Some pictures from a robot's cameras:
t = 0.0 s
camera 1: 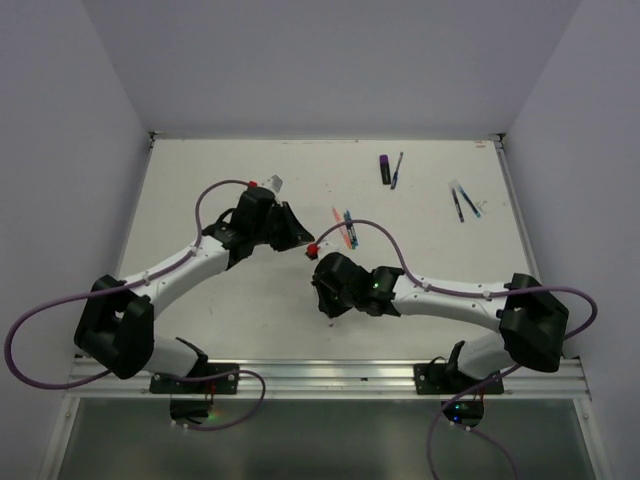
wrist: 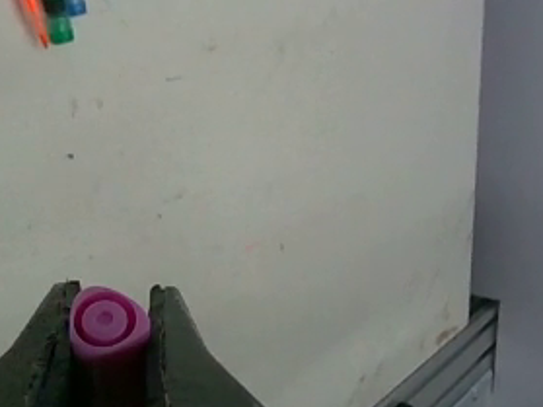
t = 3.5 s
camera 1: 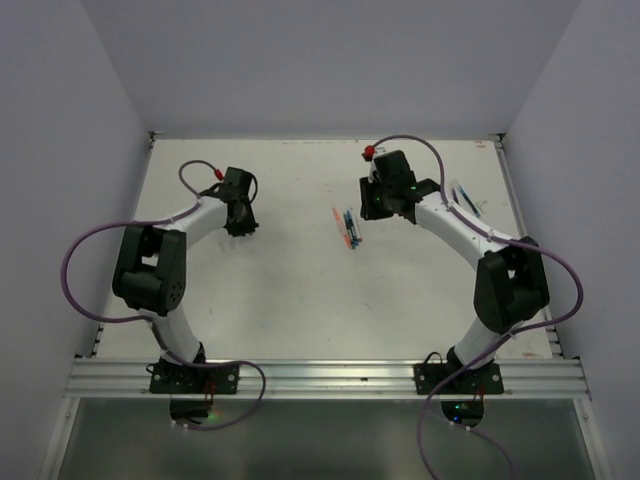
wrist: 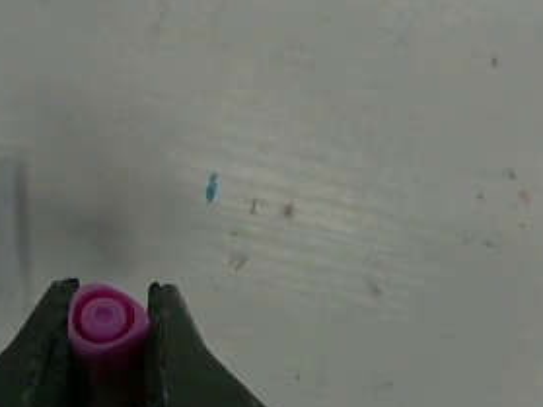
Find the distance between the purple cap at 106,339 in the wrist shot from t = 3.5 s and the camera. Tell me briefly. The depth is 11.6 centimeters.
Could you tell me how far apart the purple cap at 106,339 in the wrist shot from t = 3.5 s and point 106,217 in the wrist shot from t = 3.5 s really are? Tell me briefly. About 5.1 centimeters.
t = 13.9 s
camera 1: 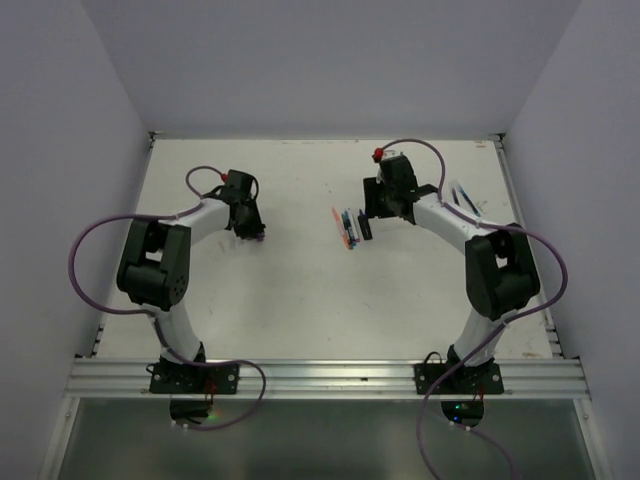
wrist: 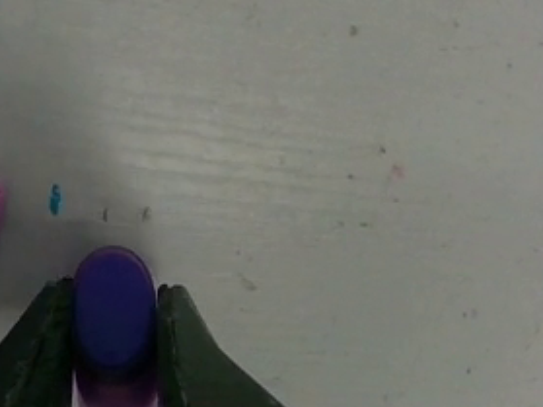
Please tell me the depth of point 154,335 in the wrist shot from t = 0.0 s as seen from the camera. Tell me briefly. Approximately 11.5 centimeters.
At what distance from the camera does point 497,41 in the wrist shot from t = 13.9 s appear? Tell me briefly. Point 497,41 in the wrist shot from t = 13.9 s sits about 16.4 centimeters away.
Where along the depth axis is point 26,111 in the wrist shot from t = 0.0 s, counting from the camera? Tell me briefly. It's 29.3 centimeters away.
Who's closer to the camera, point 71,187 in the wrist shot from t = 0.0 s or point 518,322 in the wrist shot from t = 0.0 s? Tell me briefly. Point 71,187 in the wrist shot from t = 0.0 s, it seems.
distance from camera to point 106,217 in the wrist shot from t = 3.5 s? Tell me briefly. Roughly 16.2 centimeters from the viewpoint.
